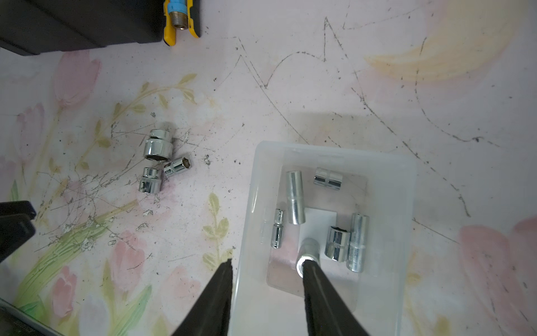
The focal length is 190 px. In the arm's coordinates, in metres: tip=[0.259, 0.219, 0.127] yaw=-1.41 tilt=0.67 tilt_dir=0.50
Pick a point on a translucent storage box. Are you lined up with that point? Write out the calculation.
Translucent storage box: at (265, 316)
Spot straight below the gripper: (293, 232)
Error right in the picture ≈ -0.032 m
Error up in the picture ≈ -0.086 m
Picture right, in the arm's axes = (cos(yaw), sin(yaw)) = (cos(-1.41), sin(-1.41)) = (0.160, -0.987)
Picture up, in the arm's axes = (-sin(yaw), cos(yaw)) = (0.987, 0.160)
Move = error right * picture right + error up * picture up = -0.032 * (0.160, -0.987) + (-0.086) * (0.987, 0.160) = (-0.090, 0.018) m
Target = tip + move = (0.259, 0.219) + (-0.090, 0.018) = (0.169, 0.237) m
Length of the move = sqrt((-0.090)^2 + 0.018^2) = 0.092 m
Lined up (within 0.02 m)? 0.092 >= 0.02, so no
